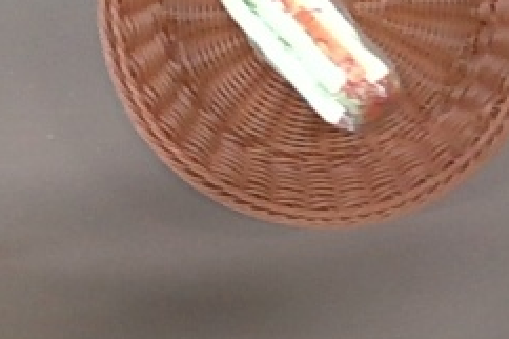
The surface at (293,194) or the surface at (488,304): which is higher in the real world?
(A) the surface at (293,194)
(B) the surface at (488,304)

(A) the surface at (293,194)

